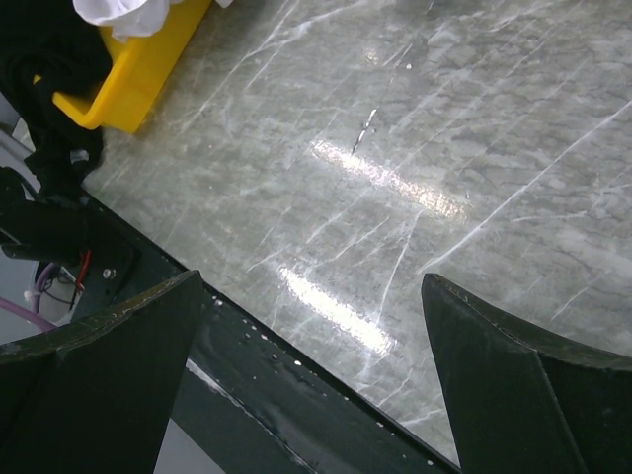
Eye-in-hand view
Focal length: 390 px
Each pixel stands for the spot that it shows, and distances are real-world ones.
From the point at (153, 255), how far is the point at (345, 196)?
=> ~21.6 centimeters
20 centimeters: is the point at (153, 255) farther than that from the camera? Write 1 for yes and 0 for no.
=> 1
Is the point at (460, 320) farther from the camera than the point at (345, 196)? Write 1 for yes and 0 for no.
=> 0
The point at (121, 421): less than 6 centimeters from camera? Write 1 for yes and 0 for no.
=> 0
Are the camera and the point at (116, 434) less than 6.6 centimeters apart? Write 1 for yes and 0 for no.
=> 0
